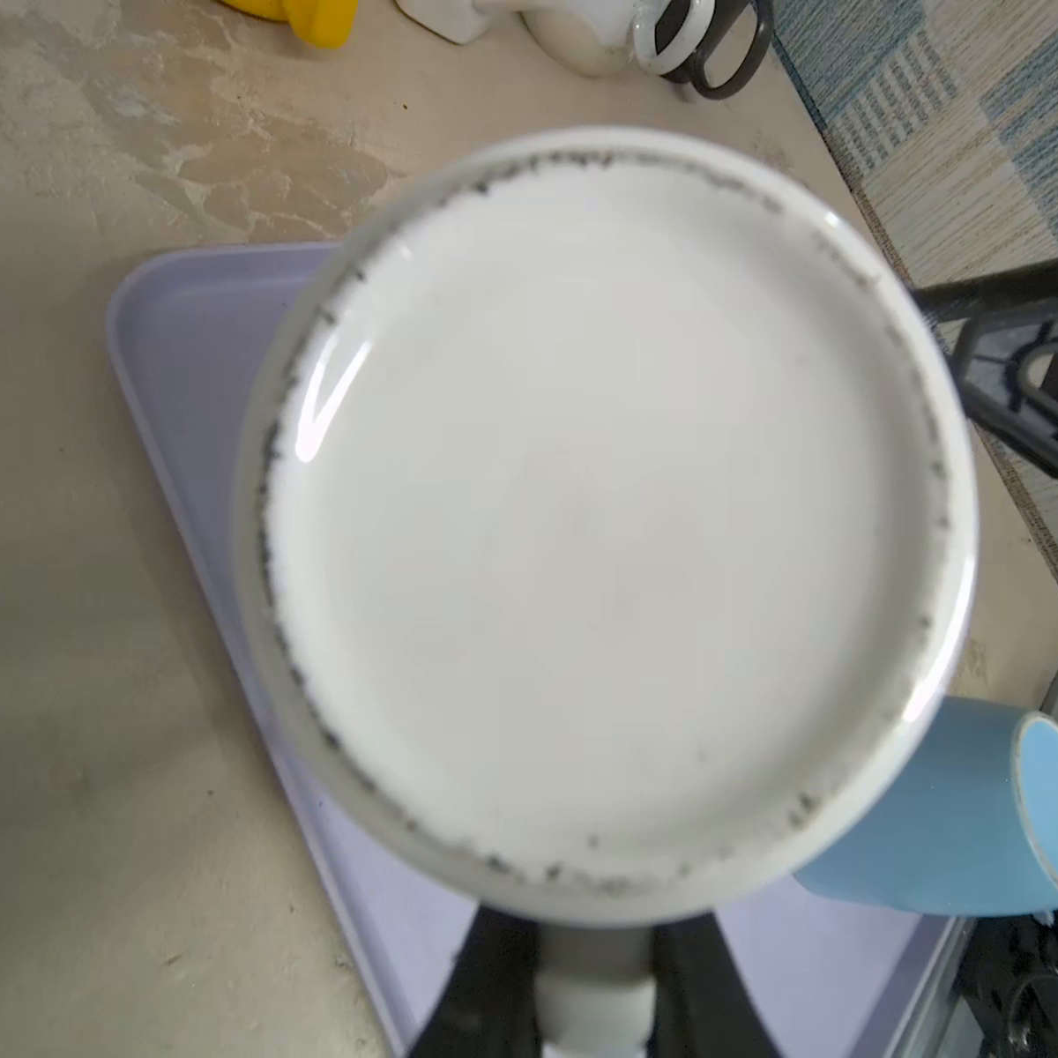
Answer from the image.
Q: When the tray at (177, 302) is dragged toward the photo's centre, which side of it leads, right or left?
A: right
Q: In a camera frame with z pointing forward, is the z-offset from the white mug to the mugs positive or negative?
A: positive
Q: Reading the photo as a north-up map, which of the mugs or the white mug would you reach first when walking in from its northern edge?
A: the mugs
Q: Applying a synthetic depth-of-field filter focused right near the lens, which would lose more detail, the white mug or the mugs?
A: the mugs
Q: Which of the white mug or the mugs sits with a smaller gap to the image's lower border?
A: the white mug
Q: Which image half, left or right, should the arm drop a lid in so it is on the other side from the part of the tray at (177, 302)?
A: right
